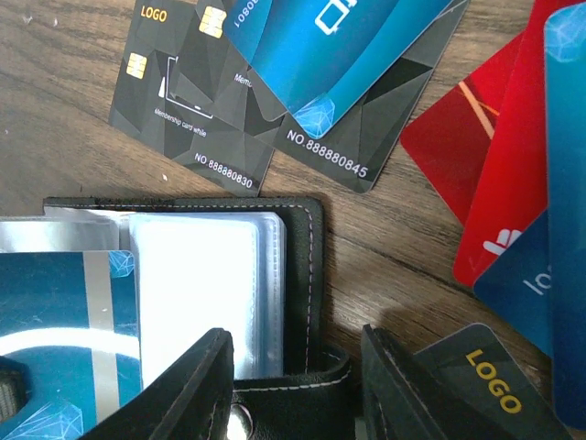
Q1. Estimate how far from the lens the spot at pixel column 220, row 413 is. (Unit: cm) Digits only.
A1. 8.5

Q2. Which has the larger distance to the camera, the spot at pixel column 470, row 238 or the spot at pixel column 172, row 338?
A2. spot at pixel column 172, row 338

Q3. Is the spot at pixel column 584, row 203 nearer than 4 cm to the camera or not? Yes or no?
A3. No

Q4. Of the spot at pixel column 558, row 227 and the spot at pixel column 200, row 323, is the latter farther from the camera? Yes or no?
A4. Yes

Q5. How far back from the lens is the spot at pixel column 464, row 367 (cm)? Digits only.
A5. 8.6

